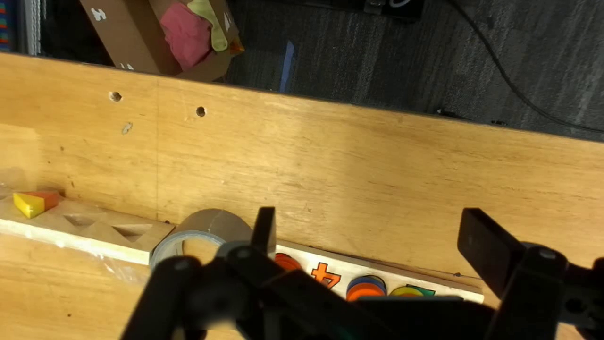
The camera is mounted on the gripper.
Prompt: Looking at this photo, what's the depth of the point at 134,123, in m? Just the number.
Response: 0.322

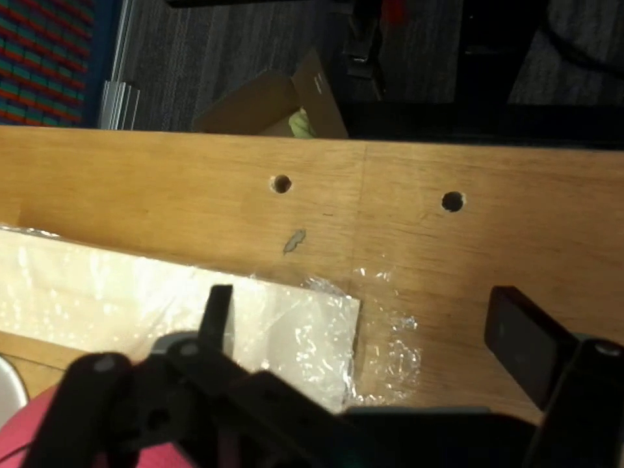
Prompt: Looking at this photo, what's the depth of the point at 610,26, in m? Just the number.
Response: 1.012

